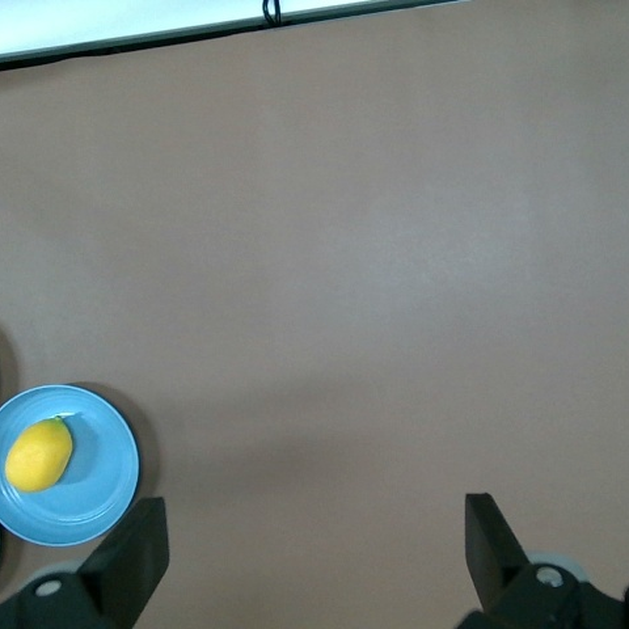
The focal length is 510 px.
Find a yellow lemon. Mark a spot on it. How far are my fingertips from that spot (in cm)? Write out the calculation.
Where the fingertips would meet: pixel (318, 501), depth ≈ 16.4 cm
Yellow lemon: pixel (39, 454), depth ≈ 58.0 cm
Ahead = object depth − fingertip depth = 58.0 − 16.4 = 41.6 cm
Right of the fingertips ≈ -34.9 cm
Down from the fingertips ≈ 9.9 cm
Straight-line distance = √(ahead² + right² + down²) = √(41.6² + (-34.9)² + 9.9²) = 55.2 cm
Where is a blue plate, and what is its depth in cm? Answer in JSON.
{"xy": [93, 484], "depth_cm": 62.4}
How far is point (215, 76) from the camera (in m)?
0.627
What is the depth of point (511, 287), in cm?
62.8
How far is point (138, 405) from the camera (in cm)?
63.5
